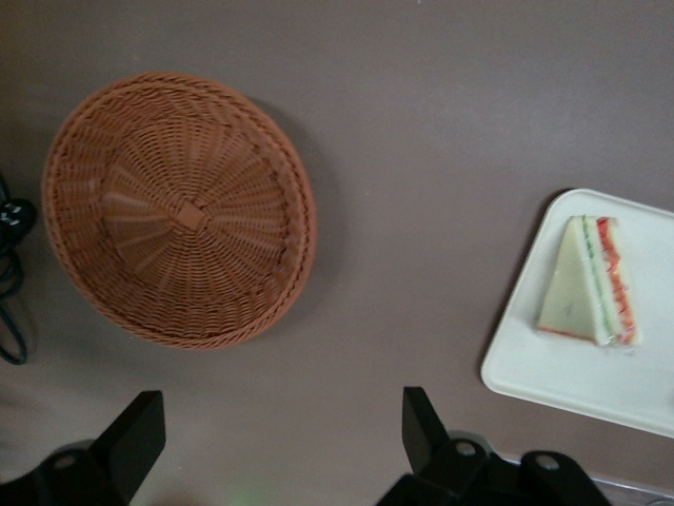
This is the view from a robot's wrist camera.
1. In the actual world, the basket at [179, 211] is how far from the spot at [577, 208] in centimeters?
45 centimetres
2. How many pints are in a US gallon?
There are 8 US pints in a US gallon.
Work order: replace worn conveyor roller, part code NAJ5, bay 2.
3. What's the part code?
The part code is NAJ5.
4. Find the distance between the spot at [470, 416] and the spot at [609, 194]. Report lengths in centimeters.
32 centimetres
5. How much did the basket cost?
Can't tell from the photo.
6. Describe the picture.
A round brown woven basket and a white tray holding a wedge-shaped sandwich sit on a grey-brown surface, with black gripper parts at the bottom and a black cable at the left.
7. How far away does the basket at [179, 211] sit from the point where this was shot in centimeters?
47 centimetres
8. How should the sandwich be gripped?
Hold it gently by its sides with light pressure so the soft bread and filling aren't crushed.
